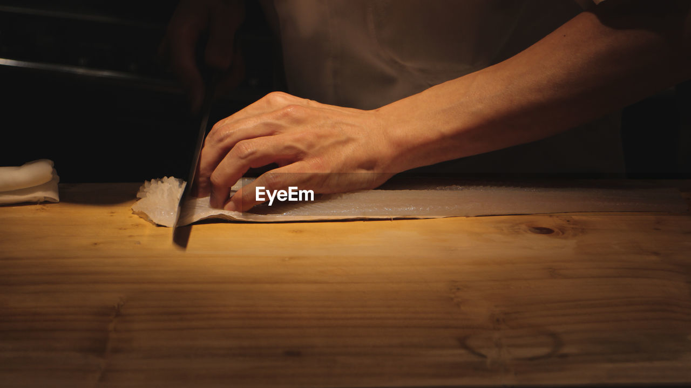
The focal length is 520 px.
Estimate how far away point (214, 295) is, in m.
0.315
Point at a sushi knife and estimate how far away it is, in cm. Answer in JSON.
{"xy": [197, 148], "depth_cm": 43.3}
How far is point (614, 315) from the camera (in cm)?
30.4
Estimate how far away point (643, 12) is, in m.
0.376
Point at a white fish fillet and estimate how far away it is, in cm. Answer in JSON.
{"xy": [410, 203], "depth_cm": 43.0}
